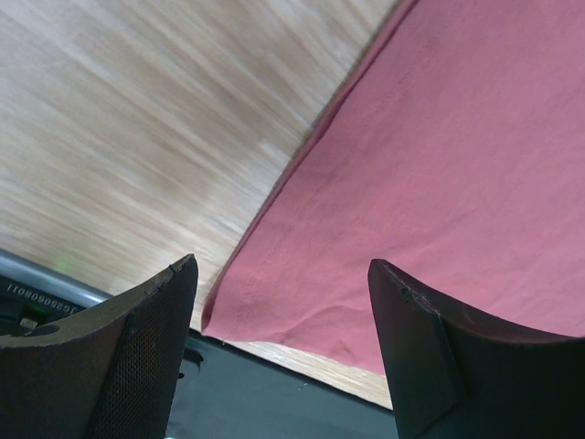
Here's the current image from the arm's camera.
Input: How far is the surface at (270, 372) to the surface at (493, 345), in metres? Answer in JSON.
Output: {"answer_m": 0.216}
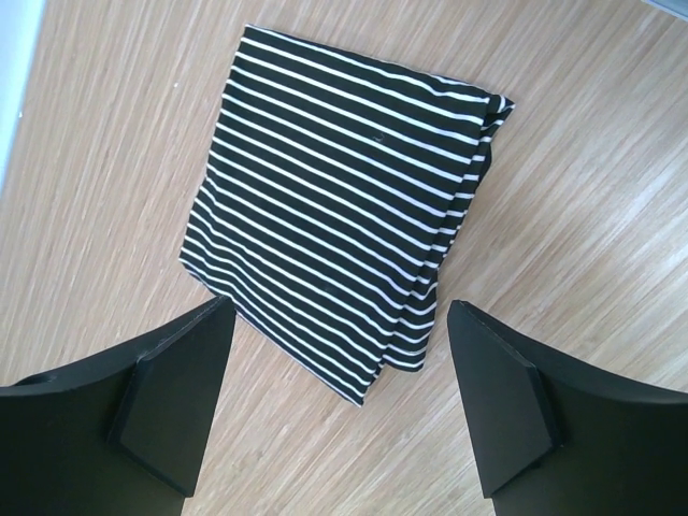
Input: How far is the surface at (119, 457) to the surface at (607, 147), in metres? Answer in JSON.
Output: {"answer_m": 0.234}
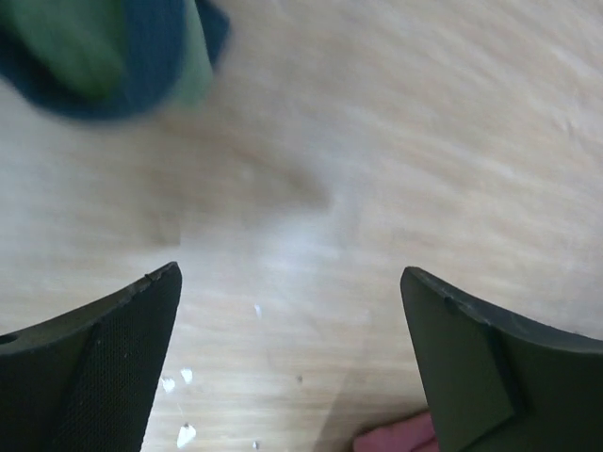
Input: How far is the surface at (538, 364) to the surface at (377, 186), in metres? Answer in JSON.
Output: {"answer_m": 0.127}
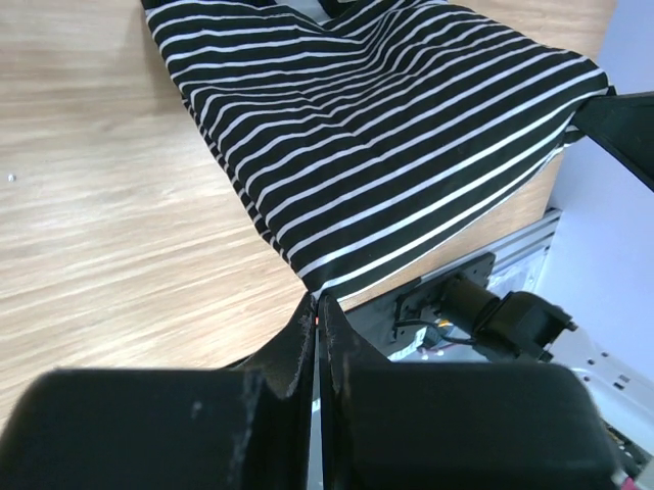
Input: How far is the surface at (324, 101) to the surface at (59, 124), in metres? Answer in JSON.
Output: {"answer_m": 0.138}
